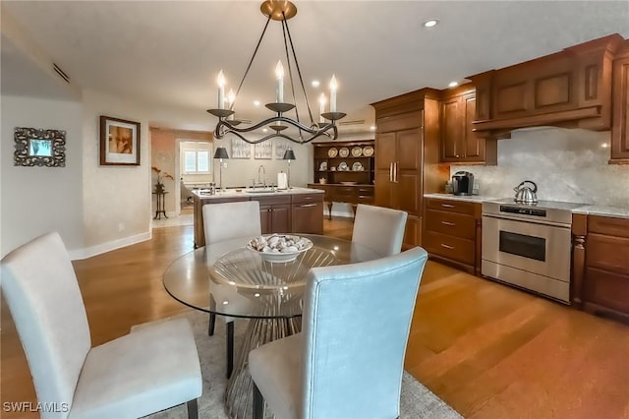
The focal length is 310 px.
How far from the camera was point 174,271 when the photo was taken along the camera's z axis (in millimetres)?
1896

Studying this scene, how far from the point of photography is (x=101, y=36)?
8.67ft

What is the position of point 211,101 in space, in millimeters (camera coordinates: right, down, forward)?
(-1666, -1746, 5086)

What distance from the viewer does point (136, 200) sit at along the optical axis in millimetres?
5410

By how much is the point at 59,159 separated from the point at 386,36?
14.2ft

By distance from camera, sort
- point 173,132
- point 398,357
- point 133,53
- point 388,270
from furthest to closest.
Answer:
1. point 173,132
2. point 133,53
3. point 398,357
4. point 388,270

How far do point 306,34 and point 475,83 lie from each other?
92.9 inches

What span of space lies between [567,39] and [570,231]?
67.1 inches

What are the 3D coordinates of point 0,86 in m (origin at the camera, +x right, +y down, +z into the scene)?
(-3.39, -1.33, 3.38)

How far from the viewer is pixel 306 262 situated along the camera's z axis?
2.04 metres

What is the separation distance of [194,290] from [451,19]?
2.56 m

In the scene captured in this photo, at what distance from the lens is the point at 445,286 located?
3.48 m

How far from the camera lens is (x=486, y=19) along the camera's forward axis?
2326mm

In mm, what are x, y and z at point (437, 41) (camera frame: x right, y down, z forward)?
(1077, -1463, 2736)

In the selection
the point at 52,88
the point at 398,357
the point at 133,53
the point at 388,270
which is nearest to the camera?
the point at 388,270

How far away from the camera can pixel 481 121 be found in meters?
3.76

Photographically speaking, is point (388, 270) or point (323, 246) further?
point (323, 246)

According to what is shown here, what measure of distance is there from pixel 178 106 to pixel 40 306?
5.18 m

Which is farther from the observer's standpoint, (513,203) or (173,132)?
(173,132)

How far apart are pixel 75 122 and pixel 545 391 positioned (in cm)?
564

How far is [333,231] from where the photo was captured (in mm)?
6500

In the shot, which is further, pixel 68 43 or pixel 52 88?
pixel 52 88

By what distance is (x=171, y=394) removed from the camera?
1210 mm
